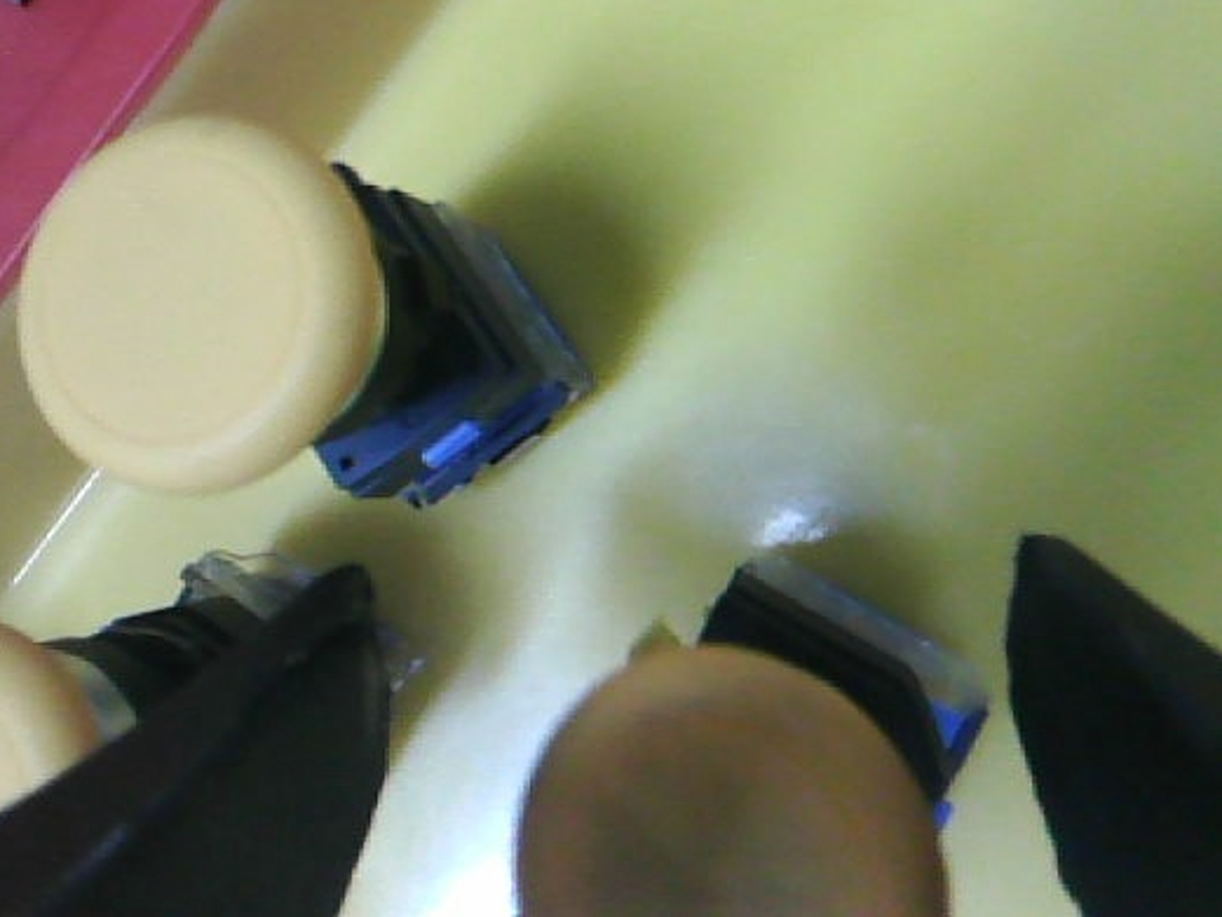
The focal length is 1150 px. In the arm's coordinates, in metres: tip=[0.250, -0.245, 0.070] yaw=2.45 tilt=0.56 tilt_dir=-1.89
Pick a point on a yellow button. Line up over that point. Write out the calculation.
Yellow button: at (737, 789)
Going straight down, the gripper lands at: (711, 644)
Error right in the picture: about 0.006 m
Error up in the picture: about -0.009 m
Picture right, in the arm's axes = (cos(yaw), sin(yaw)) = (cos(2.45), sin(2.45)) = (-0.770, 0.638)
Picture up, in the arm's axes = (-sin(yaw), cos(yaw)) = (-0.638, -0.770)
Move = error right * picture right + error up * picture up = 0.006 * (-0.770, 0.638) + (-0.009) * (-0.638, -0.770) = (0.001, 0.011) m
Target = tip + move = (0.250, -0.245) + (0.001, 0.011) = (0.251, -0.234) m
Distance to move = sqrt(0.001^2 + 0.011^2) = 0.011 m
Lined up already (within 0.02 m)? 0.011 < 0.02, so yes
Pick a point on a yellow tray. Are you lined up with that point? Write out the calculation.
Yellow tray: at (1066, 120)
Going straight down, the gripper lands at: (711, 644)
Error right in the picture: about 0.042 m
Error up in the picture: about 0.070 m
Picture right, in the arm's axes = (cos(yaw), sin(yaw)) = (cos(2.45), sin(2.45)) = (-0.770, 0.638)
Picture up, in the arm's axes = (-sin(yaw), cos(yaw)) = (-0.638, -0.770)
Move = error right * picture right + error up * picture up = 0.042 * (-0.770, 0.638) + 0.070 * (-0.638, -0.770) = (-0.077, -0.027) m
Target = tip + move = (0.250, -0.245) + (-0.077, -0.027) = (0.173, -0.272) m
Distance to move = sqrt((-0.077)^2 + (-0.027)^2) = 0.082 m
Lined up (within 0.02 m)? 0.082 >= 0.02, so no
